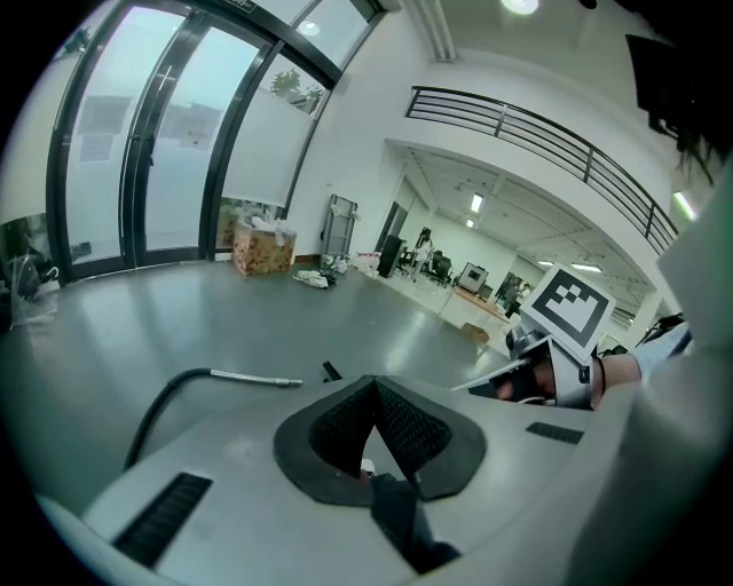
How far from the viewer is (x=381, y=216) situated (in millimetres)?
3825

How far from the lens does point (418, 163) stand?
3476 mm

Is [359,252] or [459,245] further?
[459,245]

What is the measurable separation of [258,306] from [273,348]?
1.589 ft

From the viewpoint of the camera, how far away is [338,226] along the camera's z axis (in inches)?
101.45

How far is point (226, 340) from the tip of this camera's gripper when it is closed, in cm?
122.8

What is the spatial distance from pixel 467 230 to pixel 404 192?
12.115 ft

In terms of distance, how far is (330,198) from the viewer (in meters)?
2.288

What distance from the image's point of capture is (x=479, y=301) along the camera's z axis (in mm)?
2666

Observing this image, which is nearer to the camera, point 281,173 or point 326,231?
point 281,173

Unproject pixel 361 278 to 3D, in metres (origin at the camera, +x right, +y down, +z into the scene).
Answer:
(-0.174, -0.226, 2.912)

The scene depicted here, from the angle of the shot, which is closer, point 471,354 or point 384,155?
point 471,354

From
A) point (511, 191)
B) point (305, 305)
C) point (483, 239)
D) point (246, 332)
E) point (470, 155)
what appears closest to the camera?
point (246, 332)

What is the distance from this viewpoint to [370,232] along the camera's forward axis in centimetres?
374.0

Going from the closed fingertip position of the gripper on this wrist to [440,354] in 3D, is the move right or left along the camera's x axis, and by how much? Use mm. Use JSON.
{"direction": "right", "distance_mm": 714}

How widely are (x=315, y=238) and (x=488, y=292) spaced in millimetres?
7190

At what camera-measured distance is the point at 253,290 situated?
56.86 inches

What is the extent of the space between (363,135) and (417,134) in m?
0.869

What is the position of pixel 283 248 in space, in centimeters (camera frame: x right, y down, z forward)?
(-103.1, -50.5, 186.5)

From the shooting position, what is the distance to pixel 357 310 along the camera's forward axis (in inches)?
74.69

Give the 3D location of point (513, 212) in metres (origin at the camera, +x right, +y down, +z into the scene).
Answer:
(3.499, -1.971, 3.332)

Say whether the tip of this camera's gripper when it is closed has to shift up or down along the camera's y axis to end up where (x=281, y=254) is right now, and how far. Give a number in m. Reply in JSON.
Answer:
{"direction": "up", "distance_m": 0.493}

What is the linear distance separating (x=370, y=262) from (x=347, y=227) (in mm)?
1375

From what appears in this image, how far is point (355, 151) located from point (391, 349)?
2.707 metres

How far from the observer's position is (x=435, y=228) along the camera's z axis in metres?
7.078

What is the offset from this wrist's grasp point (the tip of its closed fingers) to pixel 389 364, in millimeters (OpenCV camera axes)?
(137, 522, 1195)

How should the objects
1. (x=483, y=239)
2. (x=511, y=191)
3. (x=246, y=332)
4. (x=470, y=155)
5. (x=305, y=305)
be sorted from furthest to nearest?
(x=483, y=239) → (x=511, y=191) → (x=470, y=155) → (x=305, y=305) → (x=246, y=332)
